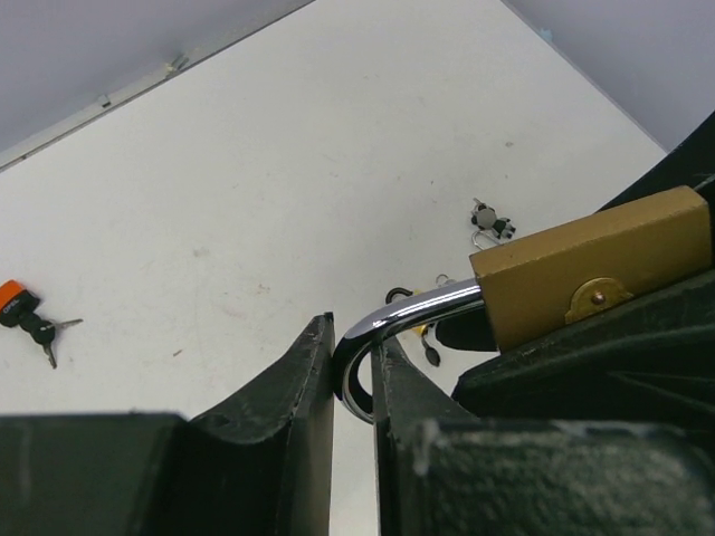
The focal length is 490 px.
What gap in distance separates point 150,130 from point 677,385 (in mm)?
721

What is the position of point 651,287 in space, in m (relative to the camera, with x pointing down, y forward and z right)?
(0.004, 0.105, 0.066)

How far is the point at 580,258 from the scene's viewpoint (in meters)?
0.103

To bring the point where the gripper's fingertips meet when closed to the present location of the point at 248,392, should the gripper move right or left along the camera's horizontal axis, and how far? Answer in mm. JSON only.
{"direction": "left", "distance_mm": 21}

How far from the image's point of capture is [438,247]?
63.3 centimetres

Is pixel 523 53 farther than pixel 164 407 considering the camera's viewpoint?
Yes

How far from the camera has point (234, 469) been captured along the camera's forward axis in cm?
4.3

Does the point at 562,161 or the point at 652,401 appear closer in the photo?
the point at 652,401

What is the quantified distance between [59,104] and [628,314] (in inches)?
30.99

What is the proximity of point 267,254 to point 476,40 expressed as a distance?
467 mm

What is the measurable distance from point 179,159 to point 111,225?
0.410 feet

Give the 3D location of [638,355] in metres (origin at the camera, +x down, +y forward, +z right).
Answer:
(0.018, 0.096, 0.058)

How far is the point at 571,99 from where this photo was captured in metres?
0.712

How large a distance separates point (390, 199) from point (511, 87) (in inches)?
10.43

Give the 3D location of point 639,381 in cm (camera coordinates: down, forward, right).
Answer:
(2.4, 10.1, 6.1)

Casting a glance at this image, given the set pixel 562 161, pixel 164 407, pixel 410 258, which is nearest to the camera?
pixel 164 407

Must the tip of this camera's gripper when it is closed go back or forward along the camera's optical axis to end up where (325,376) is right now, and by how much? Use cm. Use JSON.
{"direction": "back", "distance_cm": 5.2}

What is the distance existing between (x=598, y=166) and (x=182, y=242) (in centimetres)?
58.1

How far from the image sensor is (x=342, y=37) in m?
0.746

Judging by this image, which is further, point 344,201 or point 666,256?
point 344,201

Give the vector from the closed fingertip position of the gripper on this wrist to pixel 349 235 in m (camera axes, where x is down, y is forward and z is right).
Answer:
(-0.062, 0.488, -0.011)

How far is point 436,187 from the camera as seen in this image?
0.662 m

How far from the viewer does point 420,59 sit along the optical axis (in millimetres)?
733

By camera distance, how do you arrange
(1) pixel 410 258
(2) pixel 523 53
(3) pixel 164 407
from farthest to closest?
(2) pixel 523 53
(1) pixel 410 258
(3) pixel 164 407

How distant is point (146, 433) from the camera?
0.033 meters

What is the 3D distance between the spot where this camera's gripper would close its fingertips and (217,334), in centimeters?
47.9

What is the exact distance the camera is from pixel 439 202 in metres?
0.654
